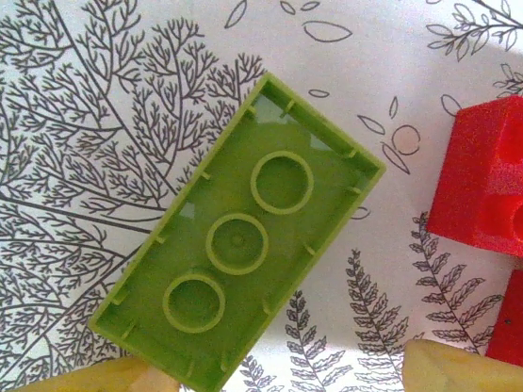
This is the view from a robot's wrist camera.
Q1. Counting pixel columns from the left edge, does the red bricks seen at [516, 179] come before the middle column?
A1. no

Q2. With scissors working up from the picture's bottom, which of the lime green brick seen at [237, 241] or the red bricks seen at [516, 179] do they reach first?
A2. the lime green brick

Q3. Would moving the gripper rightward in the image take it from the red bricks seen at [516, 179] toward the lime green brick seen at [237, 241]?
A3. no

